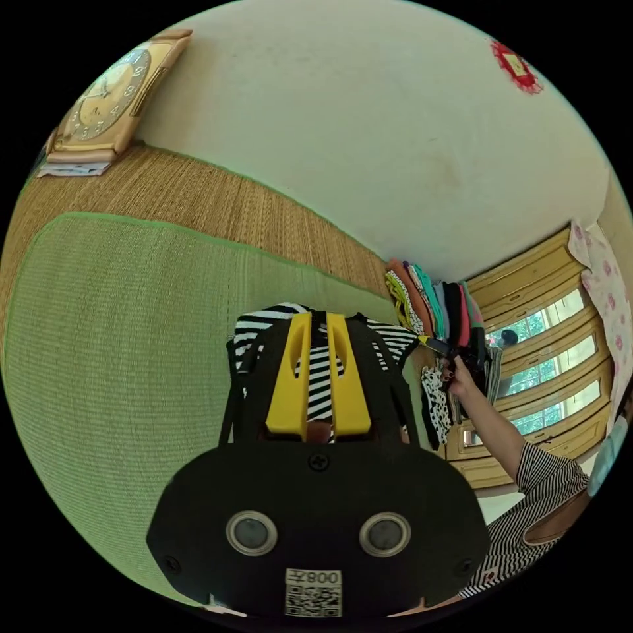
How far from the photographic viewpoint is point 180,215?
227mm

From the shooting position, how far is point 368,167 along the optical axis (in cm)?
38.2

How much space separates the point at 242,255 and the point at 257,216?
12.4 centimetres

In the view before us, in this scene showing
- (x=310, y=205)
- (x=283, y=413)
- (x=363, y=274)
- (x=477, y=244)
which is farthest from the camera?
(x=477, y=244)

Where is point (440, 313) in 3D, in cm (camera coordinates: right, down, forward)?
(47.7, -3.5, 64.9)

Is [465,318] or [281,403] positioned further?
[465,318]

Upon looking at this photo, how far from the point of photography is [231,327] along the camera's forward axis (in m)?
0.247

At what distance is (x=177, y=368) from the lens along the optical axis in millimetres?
179

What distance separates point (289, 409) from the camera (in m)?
0.067

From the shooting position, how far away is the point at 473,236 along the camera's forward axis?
0.679m

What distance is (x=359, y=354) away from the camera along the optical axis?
0.301 ft

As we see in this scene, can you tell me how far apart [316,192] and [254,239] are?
265 millimetres

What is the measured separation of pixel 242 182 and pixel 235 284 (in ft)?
0.942

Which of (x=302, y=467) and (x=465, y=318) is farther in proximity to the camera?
(x=465, y=318)

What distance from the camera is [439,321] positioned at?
626mm

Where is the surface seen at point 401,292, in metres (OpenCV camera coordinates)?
(0.318, -0.118, 0.690)

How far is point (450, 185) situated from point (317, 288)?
1.935 ft

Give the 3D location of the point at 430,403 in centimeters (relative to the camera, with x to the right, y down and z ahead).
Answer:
(42.2, 31.0, 59.9)

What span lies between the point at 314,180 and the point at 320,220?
0.413 ft

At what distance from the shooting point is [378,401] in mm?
70

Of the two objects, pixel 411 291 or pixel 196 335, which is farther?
pixel 411 291

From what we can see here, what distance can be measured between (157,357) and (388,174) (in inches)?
25.32

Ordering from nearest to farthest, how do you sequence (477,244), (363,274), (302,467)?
(302,467) → (363,274) → (477,244)
